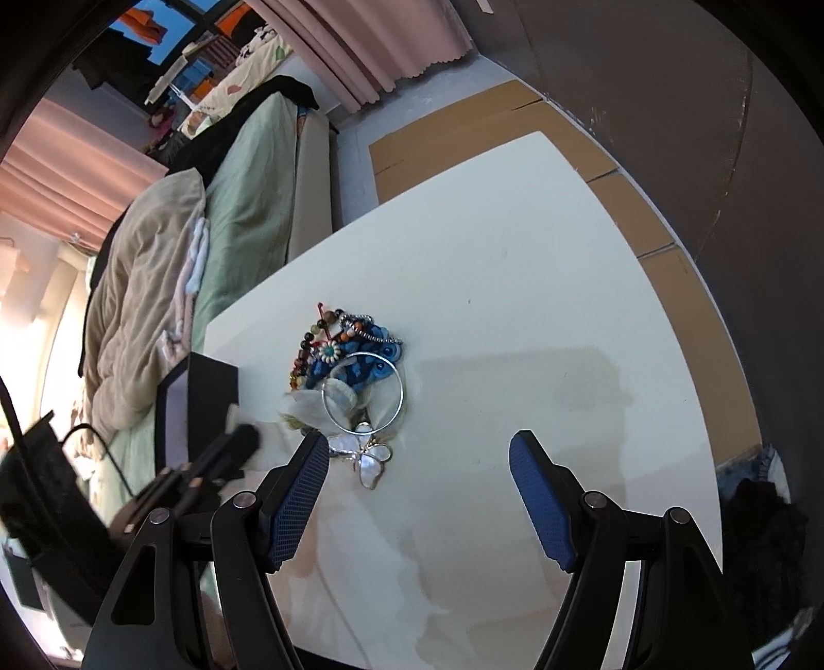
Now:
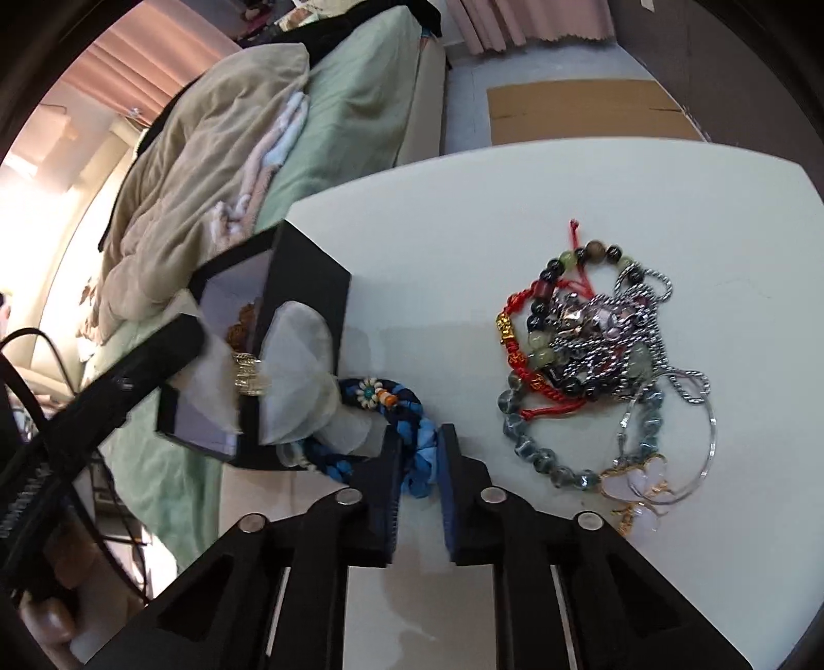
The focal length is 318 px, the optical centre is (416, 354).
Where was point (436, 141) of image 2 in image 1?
[328, 217]
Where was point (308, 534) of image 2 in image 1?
on the gripper
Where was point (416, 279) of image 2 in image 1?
[262, 363]
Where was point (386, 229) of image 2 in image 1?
[249, 335]
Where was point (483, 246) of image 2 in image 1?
[287, 334]
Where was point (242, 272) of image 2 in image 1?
[183, 380]
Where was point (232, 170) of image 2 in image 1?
[166, 302]
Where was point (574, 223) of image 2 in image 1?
[321, 304]
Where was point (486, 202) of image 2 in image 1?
[288, 304]
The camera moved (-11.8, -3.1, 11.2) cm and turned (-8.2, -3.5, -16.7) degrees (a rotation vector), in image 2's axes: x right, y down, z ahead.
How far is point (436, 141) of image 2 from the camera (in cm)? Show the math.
In image 1: (328, 217)
Lens distortion: too large to triangulate
Depth ≈ 67.0 cm
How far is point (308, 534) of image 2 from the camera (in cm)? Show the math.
In image 1: it moves with the camera, so can't triangulate
Depth ≈ 6.2 cm
